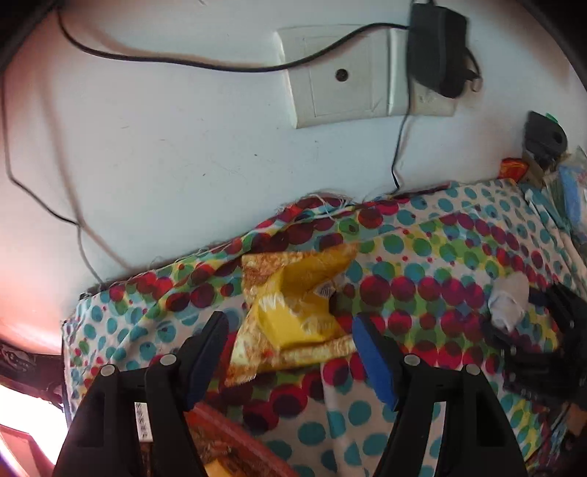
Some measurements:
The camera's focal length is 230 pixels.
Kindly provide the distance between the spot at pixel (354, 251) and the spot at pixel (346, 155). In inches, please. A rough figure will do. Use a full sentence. Measured in 3D, the distance from the spot at pixel (354, 251) to the spot at pixel (346, 155) is 4 inches.
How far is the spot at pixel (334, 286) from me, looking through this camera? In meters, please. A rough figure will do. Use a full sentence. The spot at pixel (334, 286) appears at a camera distance of 0.19 meters.
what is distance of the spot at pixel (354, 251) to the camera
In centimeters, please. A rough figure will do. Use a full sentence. The spot at pixel (354, 251) has a depth from the camera of 19 centimeters.
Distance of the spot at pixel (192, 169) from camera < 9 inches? Yes.
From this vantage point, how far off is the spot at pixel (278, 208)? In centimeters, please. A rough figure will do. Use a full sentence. From the viewpoint of this photo, the spot at pixel (278, 208) is 23 centimeters away.
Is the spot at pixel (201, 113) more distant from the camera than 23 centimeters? No.
